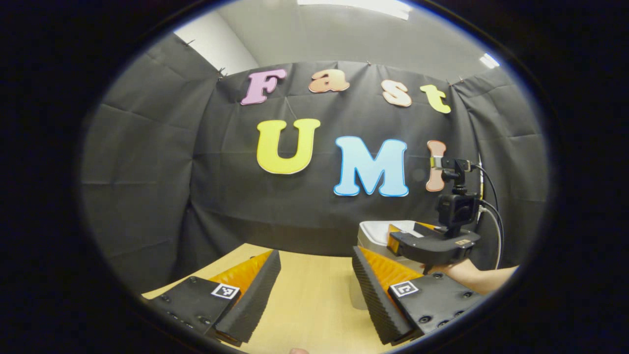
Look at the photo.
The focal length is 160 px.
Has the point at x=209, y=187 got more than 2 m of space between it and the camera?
No.

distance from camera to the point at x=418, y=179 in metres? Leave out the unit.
0.699

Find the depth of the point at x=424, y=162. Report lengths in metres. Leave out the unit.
0.701

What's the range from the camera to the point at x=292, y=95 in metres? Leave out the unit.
0.799

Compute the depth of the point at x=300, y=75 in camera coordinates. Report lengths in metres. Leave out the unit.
0.801

